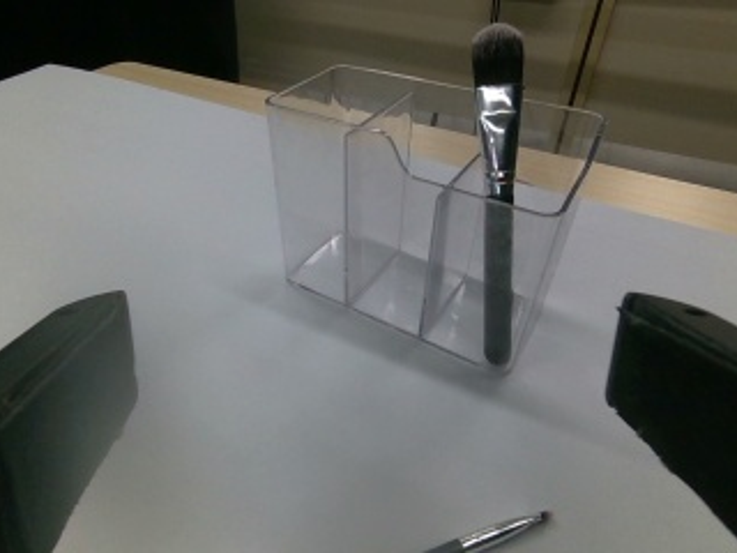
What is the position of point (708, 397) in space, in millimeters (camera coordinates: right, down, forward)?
(47, 17, 74)

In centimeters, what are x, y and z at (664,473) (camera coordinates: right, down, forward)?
(11.0, 7.3, 19.5)

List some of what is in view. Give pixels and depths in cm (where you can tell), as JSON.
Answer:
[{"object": "makeup brush", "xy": [496, 173], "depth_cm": 21.3}, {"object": "clear plastic organizer", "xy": [427, 217]}]

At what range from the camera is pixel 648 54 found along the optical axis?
121.6 cm

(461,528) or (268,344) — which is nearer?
(461,528)

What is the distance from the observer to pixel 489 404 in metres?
0.22

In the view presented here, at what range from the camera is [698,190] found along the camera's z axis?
1.306 feet

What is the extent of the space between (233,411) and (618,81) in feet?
4.49

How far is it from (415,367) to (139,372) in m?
0.13

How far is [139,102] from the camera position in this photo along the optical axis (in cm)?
46.3

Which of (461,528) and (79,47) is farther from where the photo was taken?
(79,47)

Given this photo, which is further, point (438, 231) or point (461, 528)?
point (438, 231)

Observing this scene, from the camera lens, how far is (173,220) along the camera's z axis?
31.6 cm

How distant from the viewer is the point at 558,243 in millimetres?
191

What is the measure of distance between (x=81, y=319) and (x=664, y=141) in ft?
4.96

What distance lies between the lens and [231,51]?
1.31 metres

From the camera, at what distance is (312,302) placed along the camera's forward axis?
262mm

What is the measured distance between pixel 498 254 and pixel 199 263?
0.568 ft
